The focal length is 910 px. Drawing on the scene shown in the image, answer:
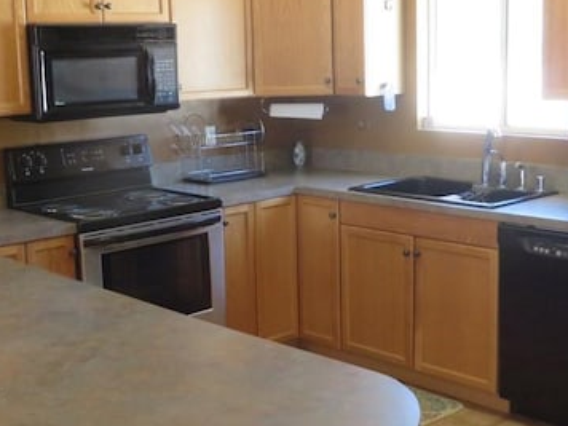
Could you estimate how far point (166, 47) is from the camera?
424cm

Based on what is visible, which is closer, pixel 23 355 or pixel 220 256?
pixel 23 355

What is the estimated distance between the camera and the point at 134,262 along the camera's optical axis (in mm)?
3946

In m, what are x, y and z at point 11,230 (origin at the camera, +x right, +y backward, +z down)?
(-1.08, -3.64, 0.07)

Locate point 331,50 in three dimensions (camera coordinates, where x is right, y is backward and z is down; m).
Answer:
(0.24, -4.61, -0.82)

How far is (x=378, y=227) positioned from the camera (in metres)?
4.26

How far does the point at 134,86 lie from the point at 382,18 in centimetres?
131

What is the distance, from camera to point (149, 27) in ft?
13.7

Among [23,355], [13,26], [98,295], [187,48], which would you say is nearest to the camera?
[23,355]

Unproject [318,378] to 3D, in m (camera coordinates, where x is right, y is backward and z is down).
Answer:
(0.07, -1.96, 0.35)

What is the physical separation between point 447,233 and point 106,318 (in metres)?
1.97

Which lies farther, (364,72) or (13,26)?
(364,72)

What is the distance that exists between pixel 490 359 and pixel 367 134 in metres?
1.58

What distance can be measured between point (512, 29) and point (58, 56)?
214cm

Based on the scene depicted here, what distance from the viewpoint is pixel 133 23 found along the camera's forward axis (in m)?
4.14

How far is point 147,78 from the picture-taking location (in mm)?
4180

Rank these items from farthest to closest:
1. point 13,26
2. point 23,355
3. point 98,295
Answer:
1. point 13,26
2. point 98,295
3. point 23,355

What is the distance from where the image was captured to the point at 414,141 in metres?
4.82

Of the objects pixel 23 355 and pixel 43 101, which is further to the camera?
pixel 43 101

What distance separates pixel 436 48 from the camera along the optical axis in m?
4.75

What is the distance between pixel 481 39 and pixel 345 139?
98 centimetres

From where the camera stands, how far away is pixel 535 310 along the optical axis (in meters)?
3.71

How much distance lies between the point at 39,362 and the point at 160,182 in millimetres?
2709
